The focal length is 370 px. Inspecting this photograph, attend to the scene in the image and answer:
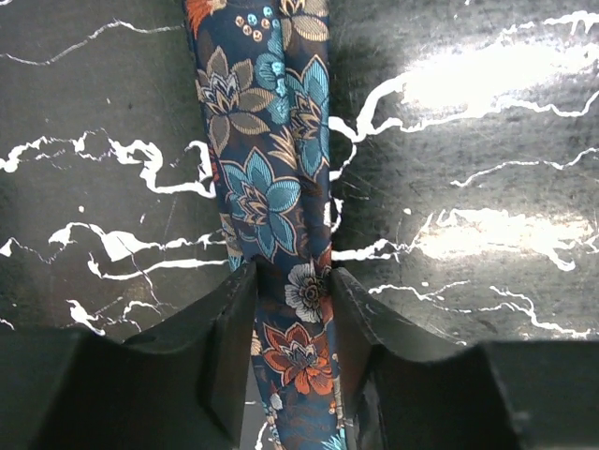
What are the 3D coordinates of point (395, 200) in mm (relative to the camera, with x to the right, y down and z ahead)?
(36, -11, 139)

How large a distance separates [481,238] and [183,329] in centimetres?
11.3

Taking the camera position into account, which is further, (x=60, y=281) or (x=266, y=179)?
(x=60, y=281)

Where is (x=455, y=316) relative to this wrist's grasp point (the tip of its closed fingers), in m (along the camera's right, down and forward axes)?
(0.066, 0.017, 0.001)

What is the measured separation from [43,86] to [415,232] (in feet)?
0.523

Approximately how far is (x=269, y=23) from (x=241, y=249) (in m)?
0.078

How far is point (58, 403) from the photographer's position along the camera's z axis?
0.031 metres

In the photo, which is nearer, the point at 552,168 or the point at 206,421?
the point at 206,421

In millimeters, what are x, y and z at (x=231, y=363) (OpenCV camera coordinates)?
(-18, 34, 92)

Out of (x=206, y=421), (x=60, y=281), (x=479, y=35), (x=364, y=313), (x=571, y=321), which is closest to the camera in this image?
(x=206, y=421)

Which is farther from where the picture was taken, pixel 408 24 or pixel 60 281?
pixel 60 281

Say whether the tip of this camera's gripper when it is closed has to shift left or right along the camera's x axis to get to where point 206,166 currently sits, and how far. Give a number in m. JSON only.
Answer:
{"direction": "left", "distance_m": 0.036}

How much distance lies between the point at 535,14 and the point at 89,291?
211 millimetres

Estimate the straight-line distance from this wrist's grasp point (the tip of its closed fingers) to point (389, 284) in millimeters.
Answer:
39

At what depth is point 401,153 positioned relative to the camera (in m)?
0.133

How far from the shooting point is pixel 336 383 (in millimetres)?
157

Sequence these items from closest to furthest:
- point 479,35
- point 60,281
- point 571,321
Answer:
point 479,35
point 571,321
point 60,281

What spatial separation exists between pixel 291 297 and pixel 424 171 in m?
0.068

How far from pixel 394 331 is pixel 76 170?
14.6cm

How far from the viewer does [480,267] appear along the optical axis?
142 millimetres

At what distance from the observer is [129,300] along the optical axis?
0.173m

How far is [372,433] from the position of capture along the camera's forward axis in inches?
3.02

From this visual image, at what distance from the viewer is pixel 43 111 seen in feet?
0.489

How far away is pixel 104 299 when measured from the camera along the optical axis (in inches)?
6.88

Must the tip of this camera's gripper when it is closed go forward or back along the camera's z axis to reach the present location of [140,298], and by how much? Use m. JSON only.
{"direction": "forward", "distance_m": 0.022}

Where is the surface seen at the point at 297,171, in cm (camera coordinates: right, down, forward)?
(-0.1, -2.0, 12.7)

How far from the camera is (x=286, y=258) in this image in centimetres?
13.4
